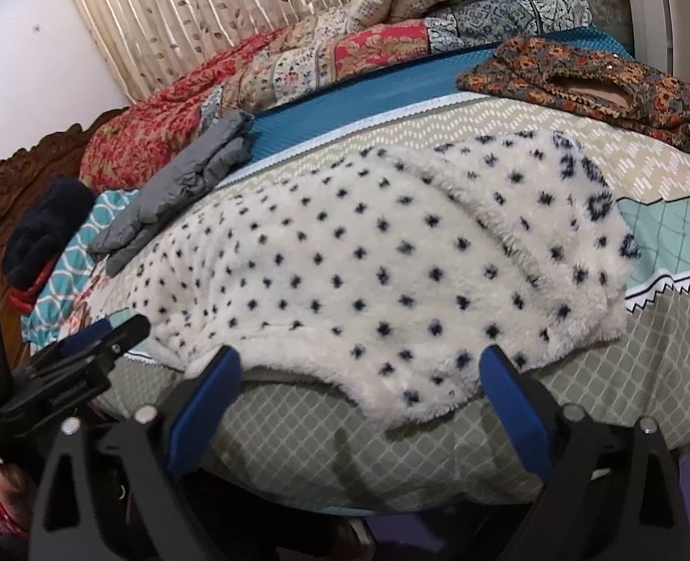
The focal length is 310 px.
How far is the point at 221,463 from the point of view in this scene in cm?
23.2

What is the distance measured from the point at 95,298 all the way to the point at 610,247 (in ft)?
2.92

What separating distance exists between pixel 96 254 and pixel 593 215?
3.042ft

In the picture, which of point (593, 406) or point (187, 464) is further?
point (593, 406)

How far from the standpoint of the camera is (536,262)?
0.467 feet

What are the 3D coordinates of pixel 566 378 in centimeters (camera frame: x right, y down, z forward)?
(13.7, 6.2, 14.7)

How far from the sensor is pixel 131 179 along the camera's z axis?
0.94 meters

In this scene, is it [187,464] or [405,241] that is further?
[405,241]

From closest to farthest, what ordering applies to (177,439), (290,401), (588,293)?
1. (177,439)
2. (588,293)
3. (290,401)

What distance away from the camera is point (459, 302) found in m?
0.16

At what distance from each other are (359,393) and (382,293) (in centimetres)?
5.9

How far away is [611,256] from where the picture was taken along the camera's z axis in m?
0.12

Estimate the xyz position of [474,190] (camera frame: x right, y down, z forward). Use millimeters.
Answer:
(74, -52, 160)

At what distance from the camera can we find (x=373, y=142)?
40.5cm

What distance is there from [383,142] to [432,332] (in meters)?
0.32

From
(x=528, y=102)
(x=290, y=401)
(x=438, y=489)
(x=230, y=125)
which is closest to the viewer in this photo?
(x=438, y=489)

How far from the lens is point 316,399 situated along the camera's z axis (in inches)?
8.36

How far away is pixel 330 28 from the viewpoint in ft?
2.54

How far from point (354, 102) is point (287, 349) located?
548mm

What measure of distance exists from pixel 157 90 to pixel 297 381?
6.336 ft

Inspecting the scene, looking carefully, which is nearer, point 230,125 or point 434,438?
point 434,438

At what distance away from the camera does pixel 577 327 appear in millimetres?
129

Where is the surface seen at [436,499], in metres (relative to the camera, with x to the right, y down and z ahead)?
(0.061, 0.152, 0.165)
